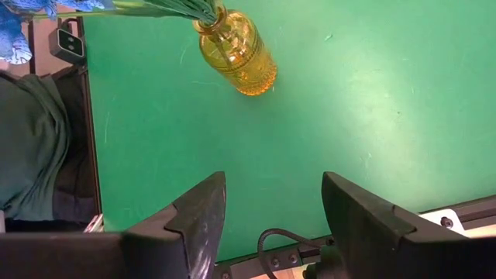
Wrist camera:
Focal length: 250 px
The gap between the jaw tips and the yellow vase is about 15 centimetres.
